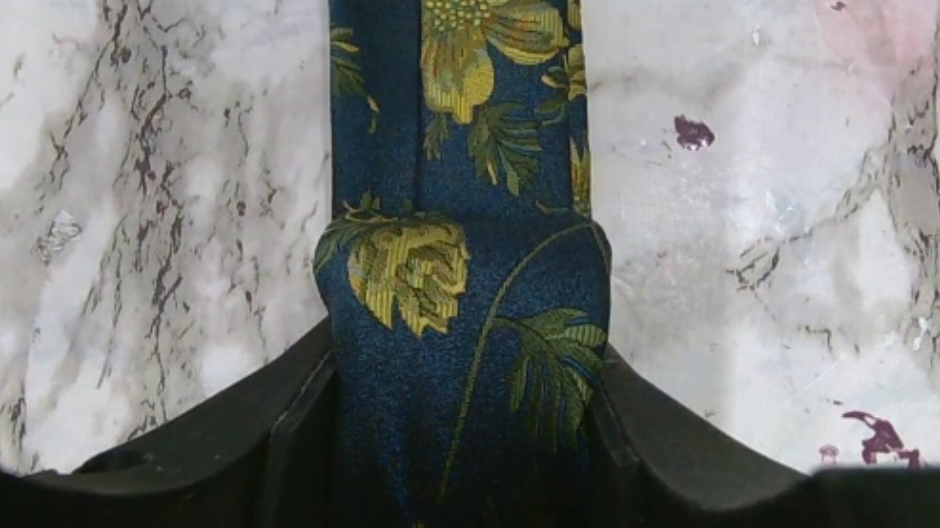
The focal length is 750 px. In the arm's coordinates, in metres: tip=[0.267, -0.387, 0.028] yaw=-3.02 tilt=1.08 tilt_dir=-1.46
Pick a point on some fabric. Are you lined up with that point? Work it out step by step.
Fabric: at (464, 258)
Going straight down, the gripper lands at: (468, 333)
Gap right in the picture ≈ 0.000 m
Gap up in the picture ≈ 0.007 m
Picture right, in the arm's axes = (cos(yaw), sin(yaw)) = (cos(-3.02), sin(-3.02)) = (-0.993, -0.121)
Picture up, in the arm's axes = (-sin(yaw), cos(yaw)) = (0.121, -0.993)
Move = gap right · picture right + gap up · picture up = 0.000 · (-0.993, -0.121) + 0.007 · (0.121, -0.993) = (0.001, -0.007) m
Goal = tip + move = (0.267, -0.387) + (0.001, -0.007) = (0.268, -0.394) m
Length of the move = √(0.001² + (-0.007)²) = 0.007 m
Lined up (within 0.02 m)? 0.007 < 0.02, so yes
